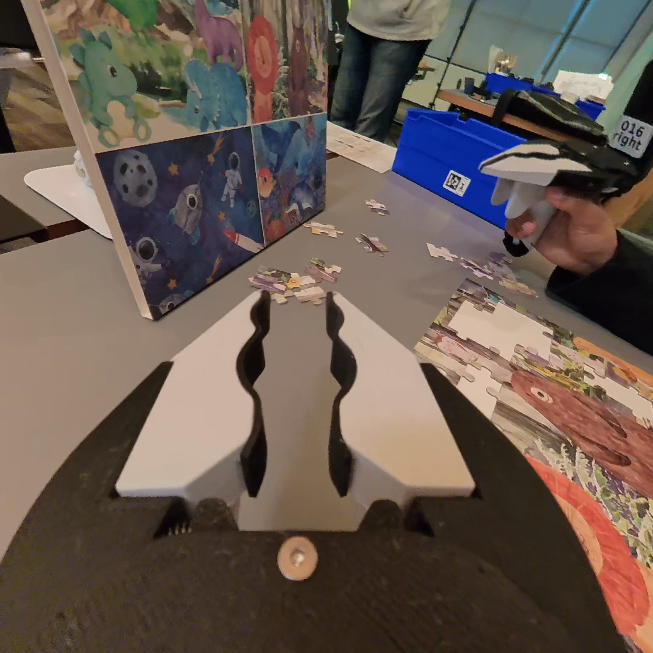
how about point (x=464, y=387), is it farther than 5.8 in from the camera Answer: yes
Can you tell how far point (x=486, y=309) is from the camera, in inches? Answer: Around 15.0 in.
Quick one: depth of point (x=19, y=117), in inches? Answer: I'd say 77.0 in.
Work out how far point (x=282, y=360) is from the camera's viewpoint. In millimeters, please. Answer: Somewhere near 247 mm.
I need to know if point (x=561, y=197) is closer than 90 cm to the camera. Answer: yes
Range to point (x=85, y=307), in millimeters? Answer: It's about 230 mm away.
